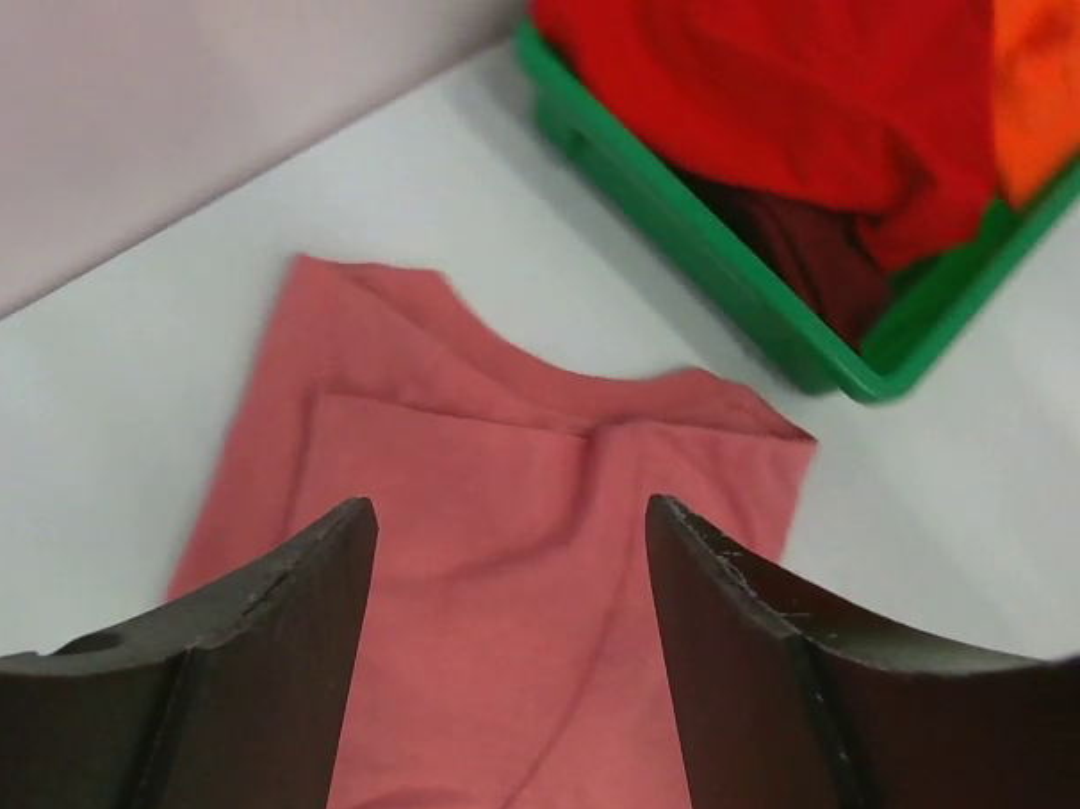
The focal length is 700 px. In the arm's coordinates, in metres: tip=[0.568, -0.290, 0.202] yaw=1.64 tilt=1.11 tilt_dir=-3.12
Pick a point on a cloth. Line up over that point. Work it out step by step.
Cloth: pixel (512, 729)
Spot straight below the gripper: (468, 541)
Error right in the image ≈ 0.021 m
Error up in the image ≈ -0.083 m
Image right, in the arm's axes = (cos(yaw), sin(yaw)) = (cos(1.64), sin(1.64)) = (-0.069, 0.998)
Image up, in the arm's axes = (-sin(yaw), cos(yaw)) = (-0.998, -0.069)
Move = error right * image right + error up * image up = 0.021 * (-0.069, 0.998) + (-0.083) * (-0.998, -0.069) = (0.081, 0.027) m
Goal = tip + move = (0.568, -0.290) + (0.081, 0.027) = (0.649, -0.263) m
Length of the move = sqrt(0.081^2 + 0.027^2) = 0.085 m
Lined up already (within 0.02 m)? 0.085 >= 0.02, so no
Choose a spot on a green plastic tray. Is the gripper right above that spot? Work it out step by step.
Green plastic tray: pixel (943, 293)
Spot straight below the gripper: (468, 541)
Error right in the image ≈ 0.224 m
Error up in the image ≈ 0.115 m
Image right, in the arm's axes = (cos(yaw), sin(yaw)) = (cos(1.64), sin(1.64)) = (-0.069, 0.998)
Image up, in the arm's axes = (-sin(yaw), cos(yaw)) = (-0.998, -0.069)
Move = error right * image right + error up * image up = 0.224 * (-0.069, 0.998) + 0.115 * (-0.998, -0.069) = (-0.130, 0.216) m
Goal = tip + move = (0.568, -0.290) + (-0.130, 0.216) = (0.438, -0.074) m
Length of the move = sqrt((-0.130)^2 + 0.216^2) = 0.252 m
Lined up (within 0.02 m)? 0.252 >= 0.02, so no
